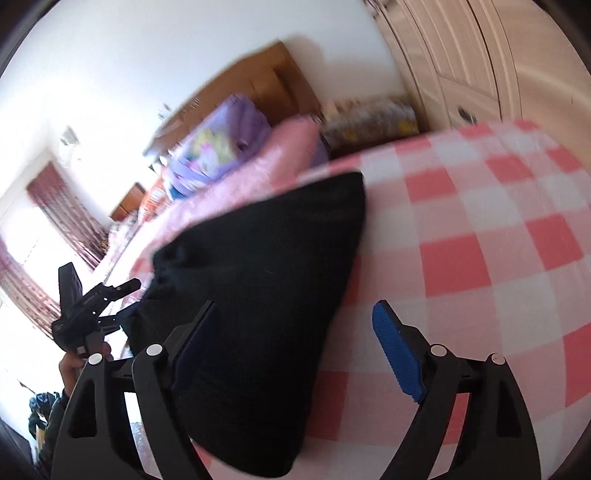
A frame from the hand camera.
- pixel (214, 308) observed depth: 107 millimetres
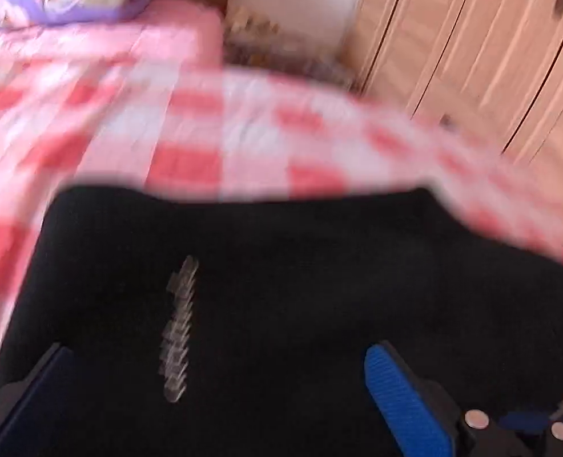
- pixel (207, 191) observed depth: 267 millimetres
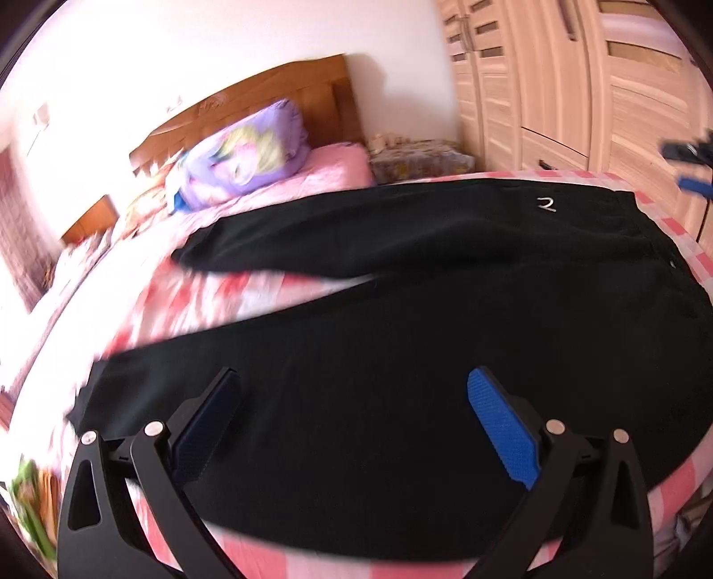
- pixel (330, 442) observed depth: 197 millimetres
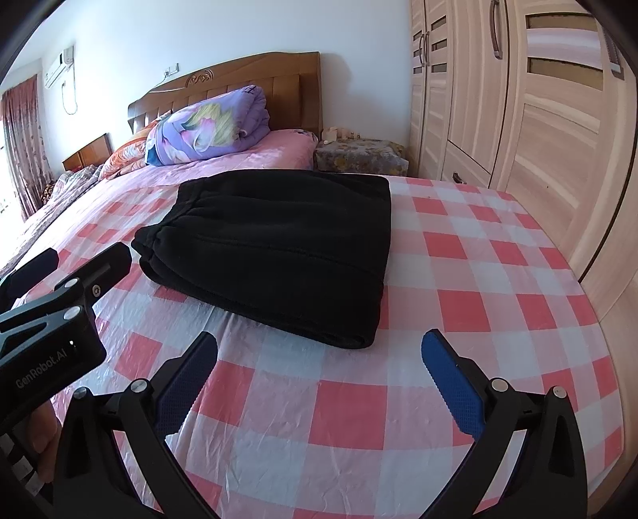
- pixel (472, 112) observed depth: 595 millimetres
